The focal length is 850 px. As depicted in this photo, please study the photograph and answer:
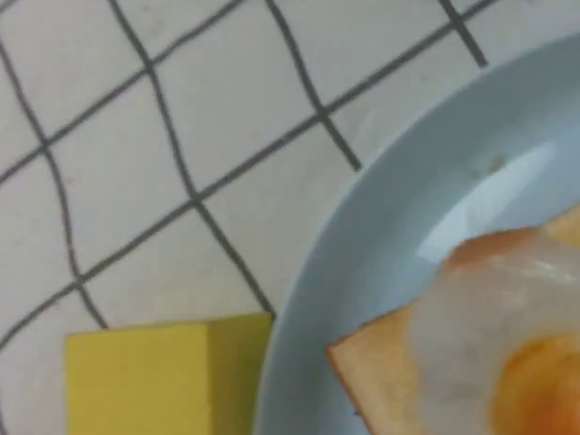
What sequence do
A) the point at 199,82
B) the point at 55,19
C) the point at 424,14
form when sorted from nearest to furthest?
the point at 424,14 < the point at 199,82 < the point at 55,19

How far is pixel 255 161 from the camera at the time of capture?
0.794 ft

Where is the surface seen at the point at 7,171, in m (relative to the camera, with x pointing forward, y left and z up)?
(0.284, 0.086, 0.014)

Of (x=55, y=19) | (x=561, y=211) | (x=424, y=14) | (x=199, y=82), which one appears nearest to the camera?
(x=561, y=211)

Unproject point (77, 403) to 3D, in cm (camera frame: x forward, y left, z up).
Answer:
(20.9, 4.9, -4.4)

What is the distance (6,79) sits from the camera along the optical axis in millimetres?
290

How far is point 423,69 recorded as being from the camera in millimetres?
221

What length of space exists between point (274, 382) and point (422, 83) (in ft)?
0.278

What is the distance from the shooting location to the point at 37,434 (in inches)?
10.33

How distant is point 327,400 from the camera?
212 mm

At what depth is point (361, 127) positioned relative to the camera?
0.746 ft

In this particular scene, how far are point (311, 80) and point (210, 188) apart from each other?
42 millimetres

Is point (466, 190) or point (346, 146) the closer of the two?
point (466, 190)

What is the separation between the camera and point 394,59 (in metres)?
0.226

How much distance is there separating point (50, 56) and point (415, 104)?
0.124 metres

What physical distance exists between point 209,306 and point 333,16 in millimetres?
86

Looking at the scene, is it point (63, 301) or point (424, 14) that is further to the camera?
point (63, 301)

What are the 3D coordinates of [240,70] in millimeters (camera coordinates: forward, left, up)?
(249, 13, 42)

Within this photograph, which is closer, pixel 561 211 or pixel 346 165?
pixel 561 211

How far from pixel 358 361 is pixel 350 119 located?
0.225 feet

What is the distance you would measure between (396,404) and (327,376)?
0.097 feet

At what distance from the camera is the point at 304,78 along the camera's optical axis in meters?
0.239

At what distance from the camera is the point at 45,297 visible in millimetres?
269
